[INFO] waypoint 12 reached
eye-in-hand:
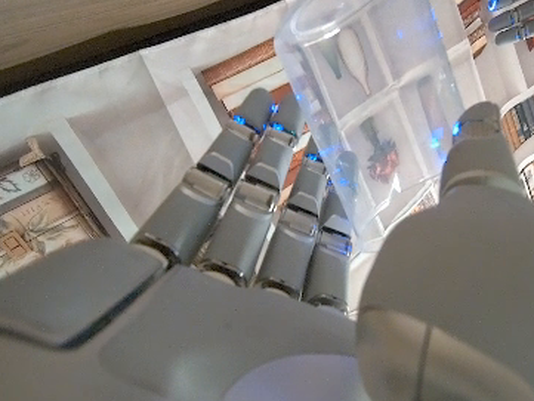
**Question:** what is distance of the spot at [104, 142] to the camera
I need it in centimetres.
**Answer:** about 42.4 cm

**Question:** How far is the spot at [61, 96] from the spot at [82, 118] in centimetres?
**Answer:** about 2.6 cm

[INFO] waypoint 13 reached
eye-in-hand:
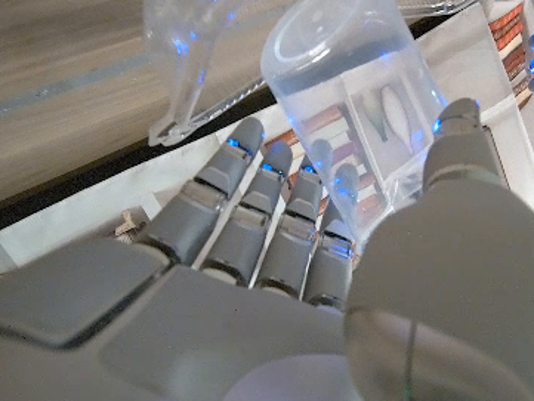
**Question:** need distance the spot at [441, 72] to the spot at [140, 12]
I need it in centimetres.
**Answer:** about 58.2 cm

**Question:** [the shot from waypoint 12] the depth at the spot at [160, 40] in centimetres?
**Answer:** about 46.4 cm

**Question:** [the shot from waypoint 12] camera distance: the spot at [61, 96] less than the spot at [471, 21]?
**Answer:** yes

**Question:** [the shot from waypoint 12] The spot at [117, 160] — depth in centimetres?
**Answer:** about 43.0 cm

